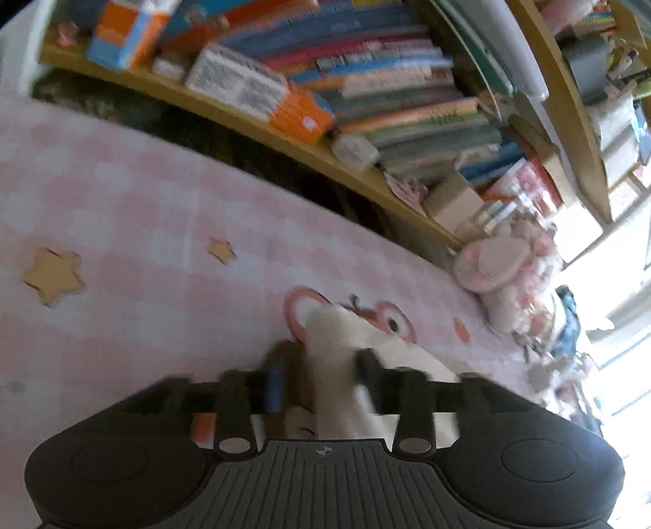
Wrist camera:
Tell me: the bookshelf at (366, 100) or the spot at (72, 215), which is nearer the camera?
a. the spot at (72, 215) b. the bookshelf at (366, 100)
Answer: a
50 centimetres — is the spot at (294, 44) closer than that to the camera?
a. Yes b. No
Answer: a
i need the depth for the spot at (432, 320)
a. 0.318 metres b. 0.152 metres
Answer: a
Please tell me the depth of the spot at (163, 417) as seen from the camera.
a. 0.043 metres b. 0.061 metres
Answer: b
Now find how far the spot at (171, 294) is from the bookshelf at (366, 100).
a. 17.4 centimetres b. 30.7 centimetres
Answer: b
